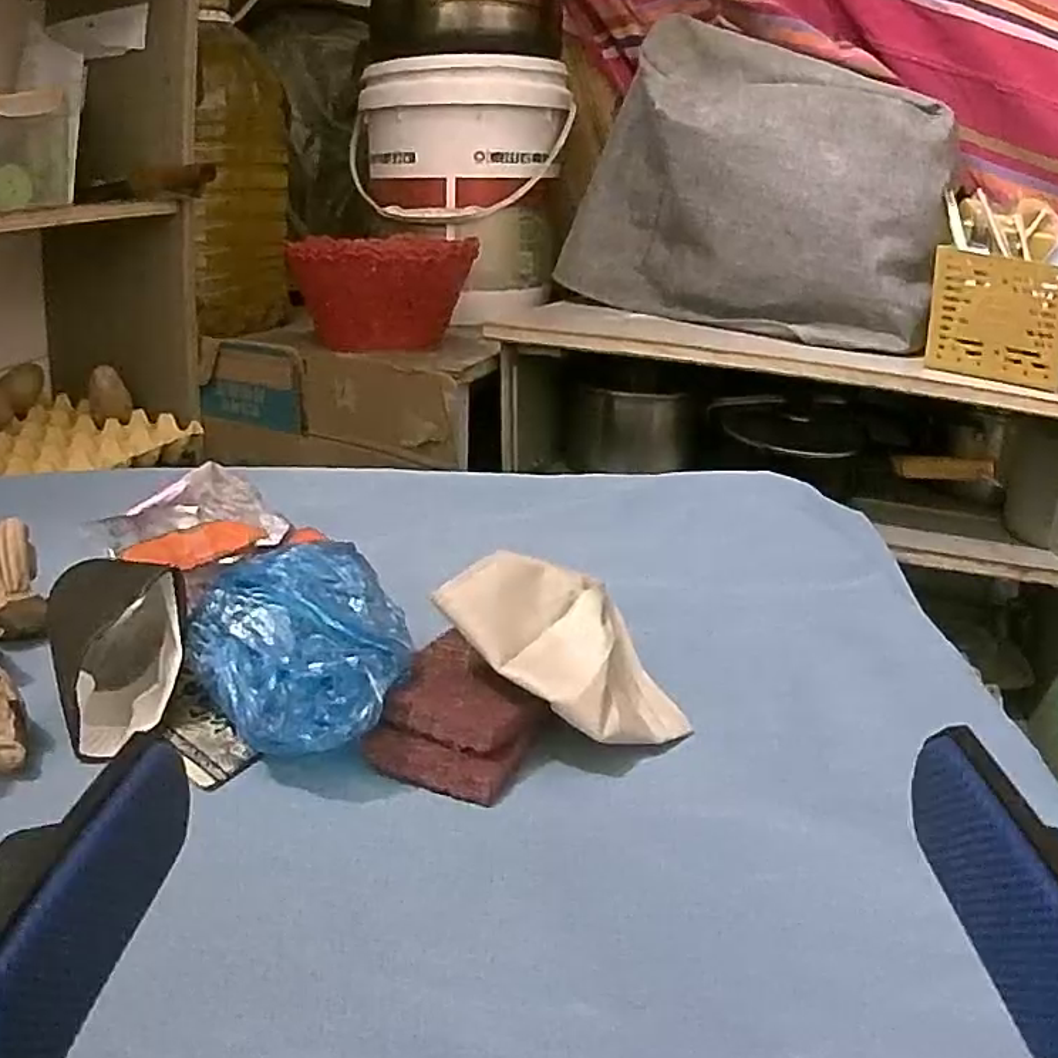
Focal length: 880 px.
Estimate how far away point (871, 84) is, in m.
0.848
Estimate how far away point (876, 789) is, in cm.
32.0
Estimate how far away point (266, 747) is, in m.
0.313
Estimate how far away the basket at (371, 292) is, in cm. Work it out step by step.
Real size ~ 18.1 cm
Opposite edges: (303, 295), (459, 291)
Apparent size = sqrt((459 - 303)**2 + (295 - 291)**2) = 156 px
Depth = focal length * real size / apparent size = 880 * 18.1 / 156 = 102.1 cm
